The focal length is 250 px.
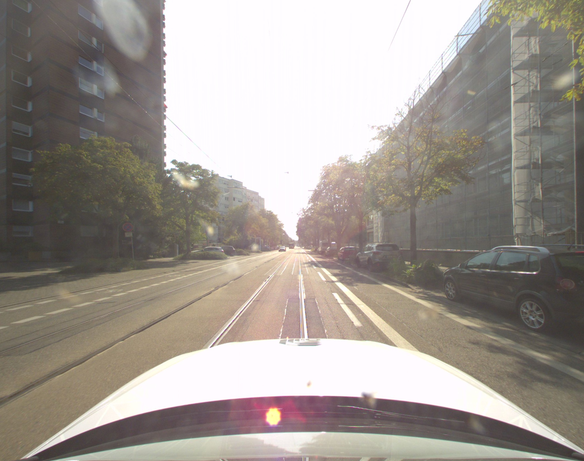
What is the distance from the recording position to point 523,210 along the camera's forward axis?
1470 cm

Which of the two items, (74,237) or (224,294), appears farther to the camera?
(74,237)

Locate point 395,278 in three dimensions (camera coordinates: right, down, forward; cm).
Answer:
(441, 204, 1058)

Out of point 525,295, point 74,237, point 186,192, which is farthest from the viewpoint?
point 74,237

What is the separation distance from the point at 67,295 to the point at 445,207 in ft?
114

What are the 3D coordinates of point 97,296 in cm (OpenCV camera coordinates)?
(-628, 211, 816)

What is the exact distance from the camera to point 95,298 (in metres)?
7.71

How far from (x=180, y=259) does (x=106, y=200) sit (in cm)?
1229

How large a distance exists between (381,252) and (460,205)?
20341 millimetres

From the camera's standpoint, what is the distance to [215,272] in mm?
14857

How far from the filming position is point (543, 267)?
14.4ft

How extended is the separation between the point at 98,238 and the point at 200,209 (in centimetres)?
1276

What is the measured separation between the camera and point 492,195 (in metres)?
23.3

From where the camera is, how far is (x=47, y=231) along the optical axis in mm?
26540

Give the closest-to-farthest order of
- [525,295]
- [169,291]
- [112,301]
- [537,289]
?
1. [537,289]
2. [525,295]
3. [112,301]
4. [169,291]

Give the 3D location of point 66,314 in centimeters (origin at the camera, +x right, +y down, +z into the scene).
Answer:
(-519, 191, 579)

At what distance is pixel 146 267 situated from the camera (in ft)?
59.2

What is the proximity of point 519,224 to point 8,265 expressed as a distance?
37134 mm

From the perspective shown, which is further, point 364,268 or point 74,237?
point 74,237

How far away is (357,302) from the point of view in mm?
6480

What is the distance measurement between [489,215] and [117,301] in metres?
26.4

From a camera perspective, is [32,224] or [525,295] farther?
[32,224]

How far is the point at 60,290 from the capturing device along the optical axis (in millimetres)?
9411
